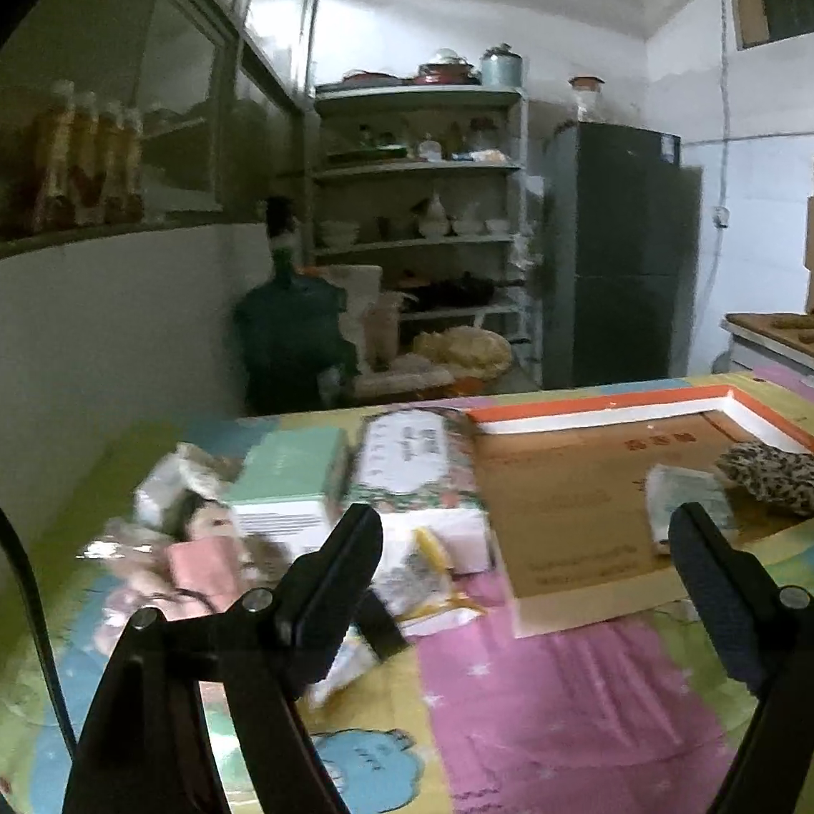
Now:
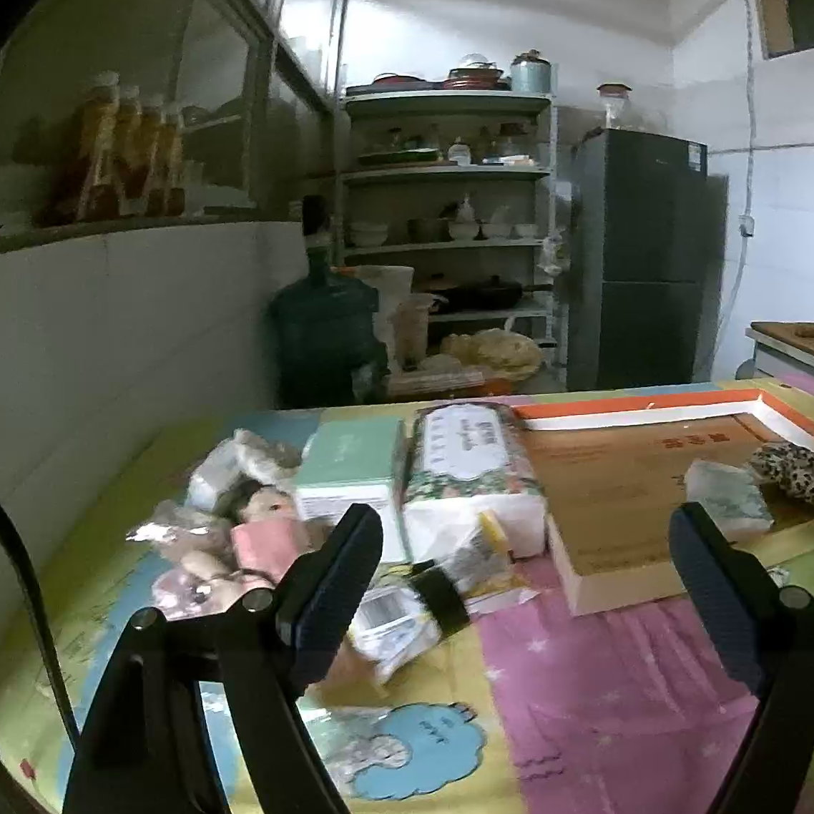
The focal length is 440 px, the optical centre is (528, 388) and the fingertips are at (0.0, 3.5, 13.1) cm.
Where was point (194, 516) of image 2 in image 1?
[140, 532]
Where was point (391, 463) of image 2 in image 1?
[325, 478]
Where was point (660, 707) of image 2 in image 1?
[609, 738]
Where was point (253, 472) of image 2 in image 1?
[196, 487]
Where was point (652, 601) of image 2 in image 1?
[605, 621]
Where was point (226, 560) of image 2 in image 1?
[168, 579]
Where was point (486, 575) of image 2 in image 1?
[421, 596]
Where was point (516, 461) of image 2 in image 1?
[457, 472]
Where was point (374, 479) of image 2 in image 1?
[308, 495]
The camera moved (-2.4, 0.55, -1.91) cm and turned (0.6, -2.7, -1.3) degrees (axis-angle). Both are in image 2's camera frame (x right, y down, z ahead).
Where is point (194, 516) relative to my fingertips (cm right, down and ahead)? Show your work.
In image 1: (140, 532)
Lens distortion: too large to triangulate
Depth: about 21.1 cm
Right of the camera: about -21.3 cm
Down from the camera: about 8.1 cm
From the fingertips = (right, down, depth) - fingertips = (-21.3, 8.1, 21.1) - (0.0, 3.5, 13.1) = (-21.3, 4.6, 8.0) cm
Is that point where the fingertips would close? no
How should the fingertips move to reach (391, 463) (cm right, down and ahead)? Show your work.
In image 1: (325, 478)
Lens distortion: too large to triangulate
Depth: about 25.3 cm
Right of the camera: about -8.2 cm
Down from the camera: about 4.5 cm
From the fingertips = (right, down, depth) - fingertips = (-8.2, 4.5, 25.3) - (0.0, 3.5, 13.1) = (-8.2, 1.0, 12.2) cm
Is that point where the fingertips would close? no
